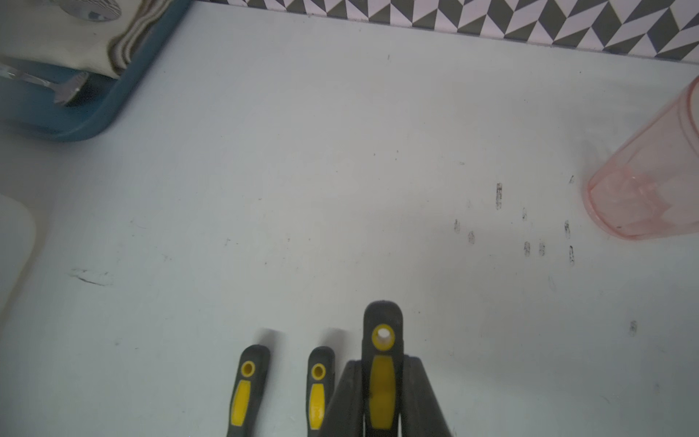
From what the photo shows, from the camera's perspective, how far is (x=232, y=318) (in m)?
0.171

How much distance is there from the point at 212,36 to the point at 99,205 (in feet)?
0.635

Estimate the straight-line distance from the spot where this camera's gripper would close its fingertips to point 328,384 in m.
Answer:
0.065

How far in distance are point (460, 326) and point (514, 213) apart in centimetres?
9.3

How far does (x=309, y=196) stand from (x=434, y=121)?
0.425 feet

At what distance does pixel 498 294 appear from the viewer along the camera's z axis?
6.78 inches

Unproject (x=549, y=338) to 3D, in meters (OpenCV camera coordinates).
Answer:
(0.125, 0.070, 0.162)

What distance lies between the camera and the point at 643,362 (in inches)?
6.15

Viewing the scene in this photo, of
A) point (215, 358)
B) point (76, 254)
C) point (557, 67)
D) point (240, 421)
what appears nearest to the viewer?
point (240, 421)

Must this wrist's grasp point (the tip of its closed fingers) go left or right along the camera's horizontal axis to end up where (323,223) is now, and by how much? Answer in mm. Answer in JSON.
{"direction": "left", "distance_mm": 34}

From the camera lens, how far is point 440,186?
0.658ft

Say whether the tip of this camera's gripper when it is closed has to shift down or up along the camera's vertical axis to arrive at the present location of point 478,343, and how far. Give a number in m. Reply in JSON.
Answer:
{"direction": "down", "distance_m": 0.022}

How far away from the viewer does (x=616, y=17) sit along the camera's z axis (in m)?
0.223

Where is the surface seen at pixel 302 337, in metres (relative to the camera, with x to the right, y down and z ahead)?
(-0.040, 0.071, 0.166)

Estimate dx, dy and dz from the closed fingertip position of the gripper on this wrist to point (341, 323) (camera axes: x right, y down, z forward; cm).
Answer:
(-1.8, 1.3, 7.4)

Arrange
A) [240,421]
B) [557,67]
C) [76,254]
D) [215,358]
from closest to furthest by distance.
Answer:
[240,421] < [215,358] < [76,254] < [557,67]

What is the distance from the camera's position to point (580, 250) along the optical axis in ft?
0.593

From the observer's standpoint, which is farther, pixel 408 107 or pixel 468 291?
pixel 408 107

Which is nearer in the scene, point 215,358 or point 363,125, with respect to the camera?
point 215,358

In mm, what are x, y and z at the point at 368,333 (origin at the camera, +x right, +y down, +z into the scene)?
(2, 31, 74)

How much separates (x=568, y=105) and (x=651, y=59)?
0.358ft

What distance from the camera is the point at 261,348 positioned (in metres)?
0.155

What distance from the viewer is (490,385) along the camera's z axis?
0.506ft

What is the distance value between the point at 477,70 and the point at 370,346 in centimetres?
27.0

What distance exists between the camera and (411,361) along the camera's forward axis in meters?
0.075

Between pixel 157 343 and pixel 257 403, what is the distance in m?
0.083

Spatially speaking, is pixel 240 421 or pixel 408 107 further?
pixel 408 107
